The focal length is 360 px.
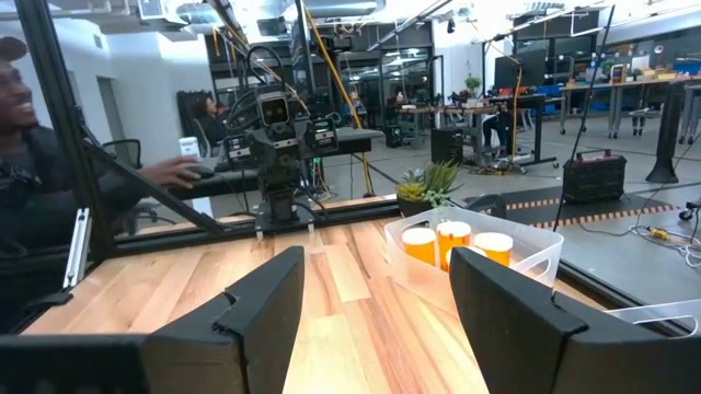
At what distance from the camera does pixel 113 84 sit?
4.593m

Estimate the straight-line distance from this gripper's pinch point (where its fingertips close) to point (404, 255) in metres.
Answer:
0.374

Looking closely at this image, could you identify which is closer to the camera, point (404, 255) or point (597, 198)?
point (404, 255)

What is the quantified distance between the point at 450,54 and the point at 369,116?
1.352 metres

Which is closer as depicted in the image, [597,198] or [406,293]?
[406,293]

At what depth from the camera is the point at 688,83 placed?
3.279 m

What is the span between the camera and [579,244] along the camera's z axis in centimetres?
230.7

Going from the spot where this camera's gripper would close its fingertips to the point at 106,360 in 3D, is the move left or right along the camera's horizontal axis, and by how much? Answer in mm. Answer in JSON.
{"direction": "left", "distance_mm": 35}

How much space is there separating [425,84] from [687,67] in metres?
2.917

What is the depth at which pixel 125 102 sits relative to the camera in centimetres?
464.7

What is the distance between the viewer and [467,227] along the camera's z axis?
0.495 metres

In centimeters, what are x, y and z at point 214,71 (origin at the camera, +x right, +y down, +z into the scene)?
(-178.4, -169.6, 474.6)

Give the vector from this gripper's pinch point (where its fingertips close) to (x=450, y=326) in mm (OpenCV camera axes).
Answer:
(105, 125, 286)

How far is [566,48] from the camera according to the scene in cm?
450.4

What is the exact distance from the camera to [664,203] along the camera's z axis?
9.210ft

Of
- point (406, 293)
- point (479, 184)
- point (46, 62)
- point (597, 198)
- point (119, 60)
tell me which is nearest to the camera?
point (406, 293)

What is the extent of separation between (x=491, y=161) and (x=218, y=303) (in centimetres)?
451.2

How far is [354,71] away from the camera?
15.872ft

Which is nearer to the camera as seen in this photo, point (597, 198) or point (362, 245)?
point (362, 245)

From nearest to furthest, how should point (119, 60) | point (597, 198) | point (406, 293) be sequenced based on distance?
point (406, 293) → point (597, 198) → point (119, 60)

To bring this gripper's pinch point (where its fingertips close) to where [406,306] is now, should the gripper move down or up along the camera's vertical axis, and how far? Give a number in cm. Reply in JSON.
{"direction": "down", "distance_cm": 11.7}

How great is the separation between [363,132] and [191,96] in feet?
13.838

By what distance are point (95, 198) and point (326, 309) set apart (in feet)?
1.698

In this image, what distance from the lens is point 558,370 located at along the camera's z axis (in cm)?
6.1

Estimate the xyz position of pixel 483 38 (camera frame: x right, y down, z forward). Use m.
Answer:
(1.753, -2.054, 4.557)

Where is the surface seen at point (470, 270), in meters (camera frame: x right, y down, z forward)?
(0.032, 0.019, 0.092)

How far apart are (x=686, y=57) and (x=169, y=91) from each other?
246.31 inches
